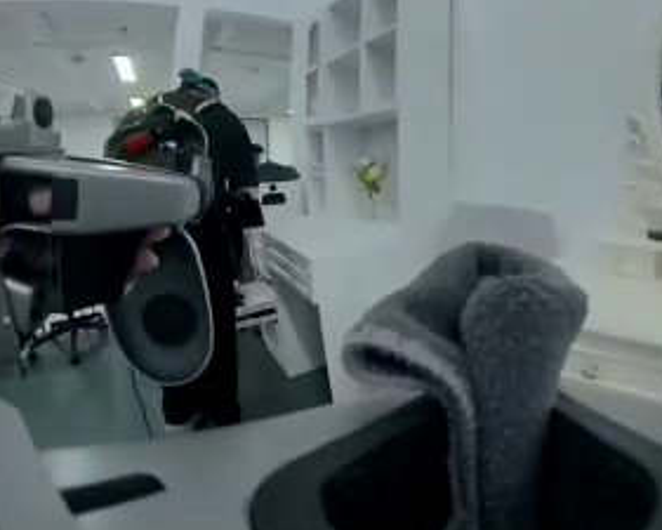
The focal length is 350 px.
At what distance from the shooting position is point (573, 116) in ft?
2.595

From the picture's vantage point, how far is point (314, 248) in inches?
51.64

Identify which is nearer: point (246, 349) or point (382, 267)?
point (382, 267)

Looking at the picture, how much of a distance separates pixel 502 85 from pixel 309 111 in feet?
4.014

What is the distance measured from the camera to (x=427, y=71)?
122.2 centimetres

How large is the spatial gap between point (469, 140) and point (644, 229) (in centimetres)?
74.7

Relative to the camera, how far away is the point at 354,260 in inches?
49.61

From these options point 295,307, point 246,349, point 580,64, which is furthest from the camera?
point 246,349

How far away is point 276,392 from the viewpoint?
6.029 feet

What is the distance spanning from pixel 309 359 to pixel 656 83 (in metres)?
1.873

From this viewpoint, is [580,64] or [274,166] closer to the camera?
[580,64]

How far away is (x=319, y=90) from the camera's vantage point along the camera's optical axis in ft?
5.981

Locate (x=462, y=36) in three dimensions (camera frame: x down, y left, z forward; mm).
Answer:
(-899, -449, 1156)

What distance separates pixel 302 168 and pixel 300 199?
0.259m

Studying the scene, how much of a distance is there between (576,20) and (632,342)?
0.935m

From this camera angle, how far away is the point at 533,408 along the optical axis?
0.078 meters

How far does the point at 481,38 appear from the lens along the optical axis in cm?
106.6

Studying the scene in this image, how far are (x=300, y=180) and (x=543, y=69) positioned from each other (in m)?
1.811

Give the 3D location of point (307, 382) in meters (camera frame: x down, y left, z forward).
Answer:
(0.583, 0.135, 1.867)

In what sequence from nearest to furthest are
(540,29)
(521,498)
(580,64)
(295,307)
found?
(521,498) → (580,64) → (540,29) → (295,307)

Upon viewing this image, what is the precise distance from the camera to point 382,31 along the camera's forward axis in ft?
4.083

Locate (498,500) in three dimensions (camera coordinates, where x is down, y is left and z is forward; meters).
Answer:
(0.068, -0.040, 0.085)

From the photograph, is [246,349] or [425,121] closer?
[425,121]
